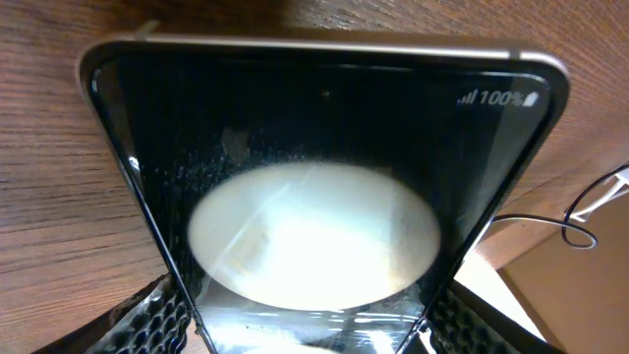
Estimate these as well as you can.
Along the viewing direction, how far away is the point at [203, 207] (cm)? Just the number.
6.9

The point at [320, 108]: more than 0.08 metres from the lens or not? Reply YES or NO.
NO

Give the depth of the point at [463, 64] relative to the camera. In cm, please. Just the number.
5.1

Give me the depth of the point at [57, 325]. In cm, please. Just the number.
12.0

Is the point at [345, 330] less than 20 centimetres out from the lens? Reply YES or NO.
YES

